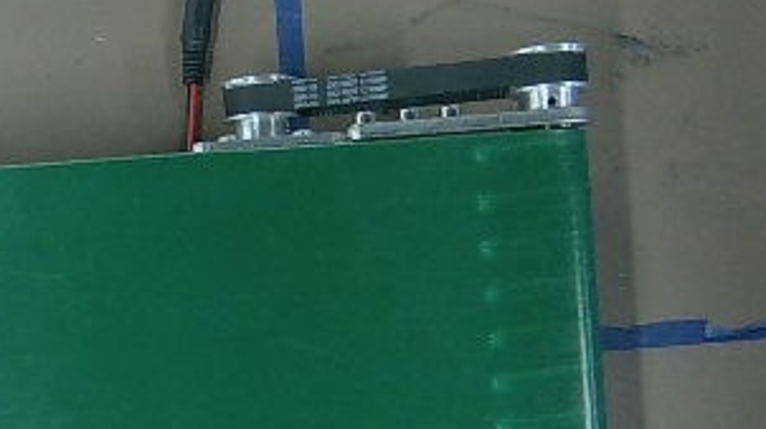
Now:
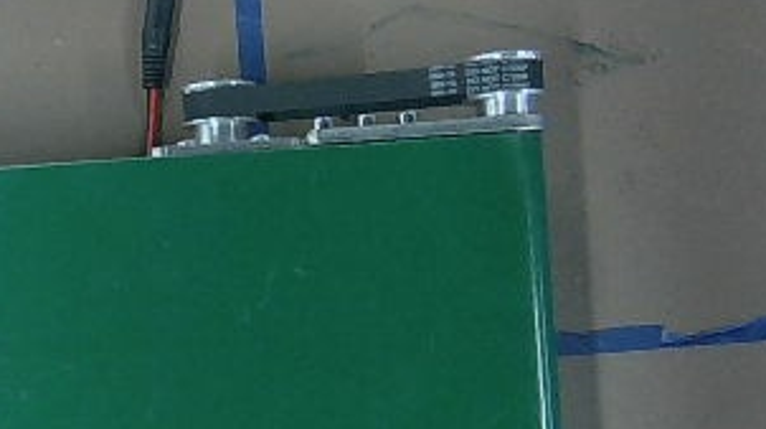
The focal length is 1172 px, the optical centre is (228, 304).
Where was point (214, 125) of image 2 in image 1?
[254, 120]
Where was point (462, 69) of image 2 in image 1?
[505, 63]
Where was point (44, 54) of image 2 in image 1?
[84, 51]
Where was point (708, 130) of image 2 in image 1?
[753, 123]
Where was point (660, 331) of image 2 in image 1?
[703, 326]
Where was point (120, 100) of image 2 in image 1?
[160, 96]
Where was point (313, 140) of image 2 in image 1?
[354, 135]
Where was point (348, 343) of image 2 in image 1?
[390, 339]
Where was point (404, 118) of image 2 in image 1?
[446, 112]
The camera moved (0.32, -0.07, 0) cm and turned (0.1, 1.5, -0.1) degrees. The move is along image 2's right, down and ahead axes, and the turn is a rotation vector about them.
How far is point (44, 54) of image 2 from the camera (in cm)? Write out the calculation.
Same point in image 1: (84, 51)
Lens distortion: small
With the camera's turn undone = (84, 51) rotated by (-0.1, -1.5, 0.1) degrees = (53, 52)
Parallax in x = 53 - 44 = 9 px, too small to triangulate
Depth by eye: about 45.0 cm
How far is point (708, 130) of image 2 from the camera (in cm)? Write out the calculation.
Same point in image 1: (753, 123)
Lens distortion: small
With the camera's turn undone = (753, 123) rotated by (-0.1, -1.5, 0.1) degrees = (717, 128)
Parallax in x = 717 - 708 = 9 px, too small to triangulate
Depth by eye: about 46.6 cm
